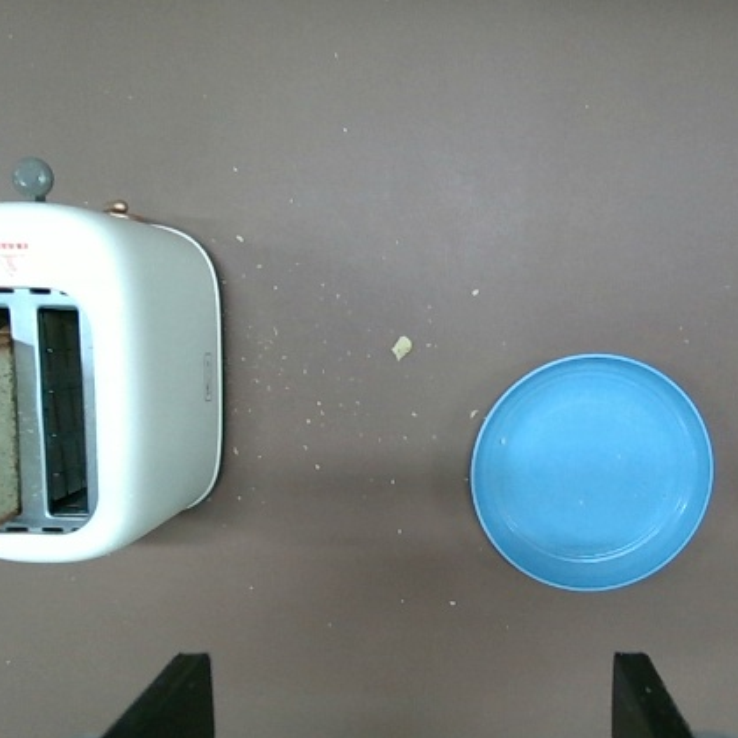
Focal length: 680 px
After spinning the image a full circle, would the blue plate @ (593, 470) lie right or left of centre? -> Right
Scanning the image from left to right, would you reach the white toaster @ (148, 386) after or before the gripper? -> Before
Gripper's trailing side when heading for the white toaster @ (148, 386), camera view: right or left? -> Right
